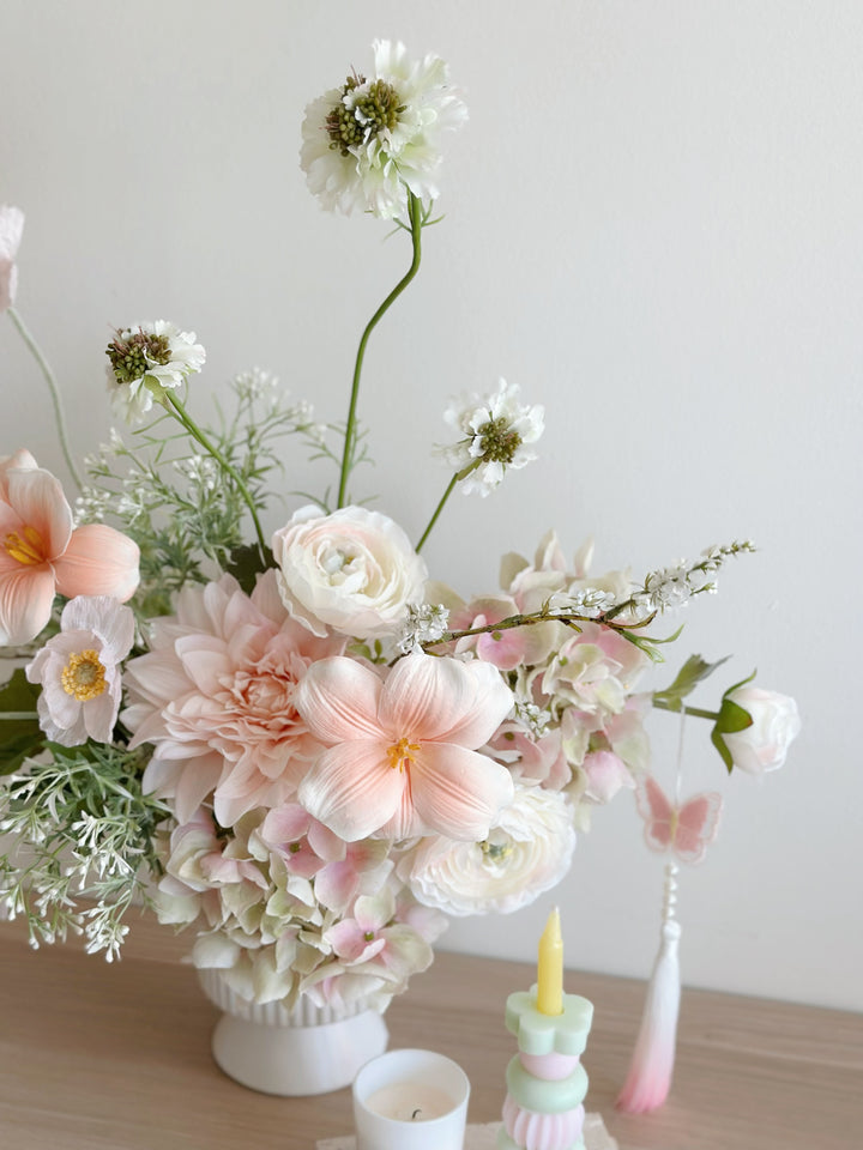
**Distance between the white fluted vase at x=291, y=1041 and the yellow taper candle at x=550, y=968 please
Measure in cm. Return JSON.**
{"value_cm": 17.1}

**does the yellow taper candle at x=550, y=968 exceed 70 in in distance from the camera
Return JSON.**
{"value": false}

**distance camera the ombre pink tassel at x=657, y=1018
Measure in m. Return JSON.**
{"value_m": 0.927}

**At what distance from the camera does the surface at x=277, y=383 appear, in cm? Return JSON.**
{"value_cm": 99.5}

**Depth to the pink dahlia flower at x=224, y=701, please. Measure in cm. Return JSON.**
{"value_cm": 81.5}

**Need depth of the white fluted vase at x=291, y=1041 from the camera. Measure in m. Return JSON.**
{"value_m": 0.913}

